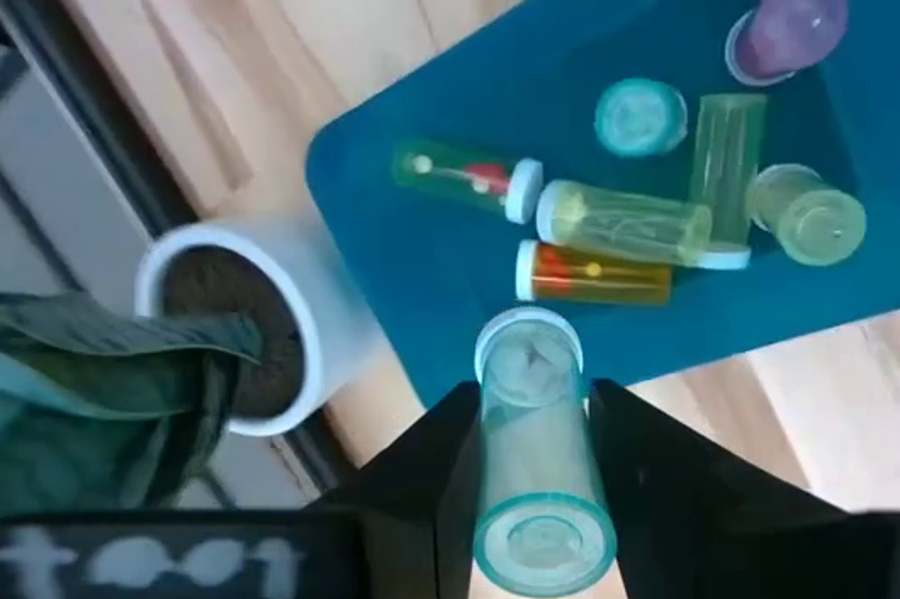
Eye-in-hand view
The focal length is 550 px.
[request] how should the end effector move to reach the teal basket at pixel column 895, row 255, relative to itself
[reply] Right by 112 millimetres, up by 15 millimetres, forward by 65 millimetres
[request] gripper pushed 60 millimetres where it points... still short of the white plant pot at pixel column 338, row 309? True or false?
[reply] True
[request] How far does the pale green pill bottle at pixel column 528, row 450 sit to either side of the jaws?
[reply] Left by 4 millimetres
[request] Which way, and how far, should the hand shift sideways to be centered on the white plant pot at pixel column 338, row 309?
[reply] Left by 74 millimetres
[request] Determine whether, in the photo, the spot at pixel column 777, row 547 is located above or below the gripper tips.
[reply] Below
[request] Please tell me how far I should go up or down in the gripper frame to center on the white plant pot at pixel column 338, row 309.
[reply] Down by 22 millimetres
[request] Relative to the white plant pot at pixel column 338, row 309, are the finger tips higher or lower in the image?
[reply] Lower
